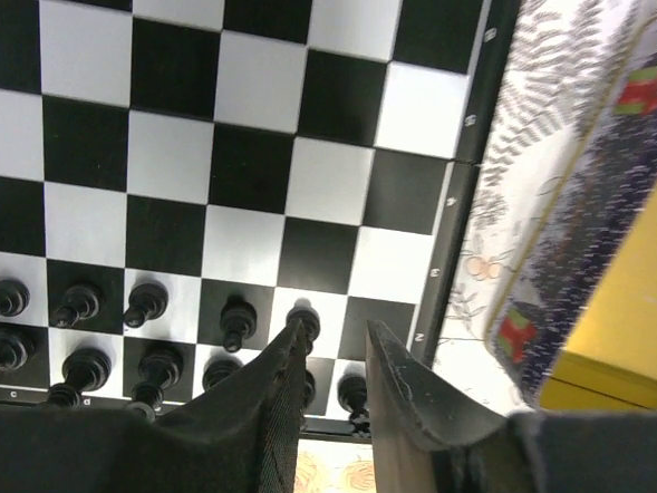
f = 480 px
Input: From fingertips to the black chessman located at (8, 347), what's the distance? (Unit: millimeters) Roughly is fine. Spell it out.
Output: One hundred forty-six millimetres.
